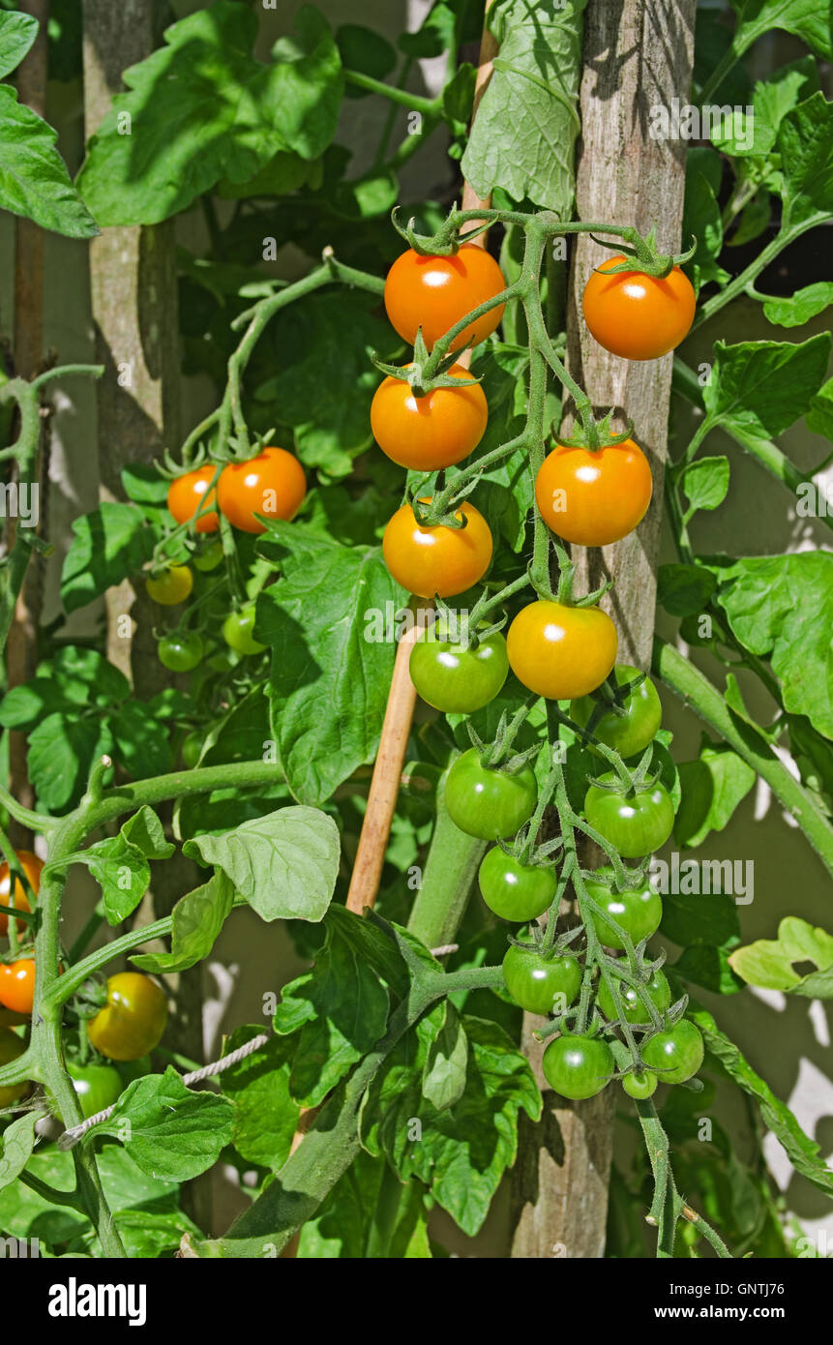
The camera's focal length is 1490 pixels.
Measured from the camera, the closer of the green tomato leaf at (326, 655) and the cluster of cherry tomatoes at (539, 641) is the cluster of cherry tomatoes.
A string stretched from the cluster of cherry tomatoes at (539, 641) to the green tomato leaf at (326, 655) would measure 82mm.
The distance from the camera to the spot at pixel (394, 8) minus the distance to the unripe green tomato at (625, 724) comes out to 161mm.
The z-distance from the camera to the white garden twine tie is 387mm.
The depth gap between the ripe orange cherry tomato at (443, 295) and the farther spot at pixel (228, 267) is 159mm.
From the viewpoint of this photo, the spot at pixel (800, 395) is 415mm away.
The straight-line distance between the white garden twine tie at (188, 1080) and the unripe green tomato at (625, 724) is 146mm.
From the spot at pixel (228, 267) to the ripe orange cherry tomato at (443, 295) it is 180mm.
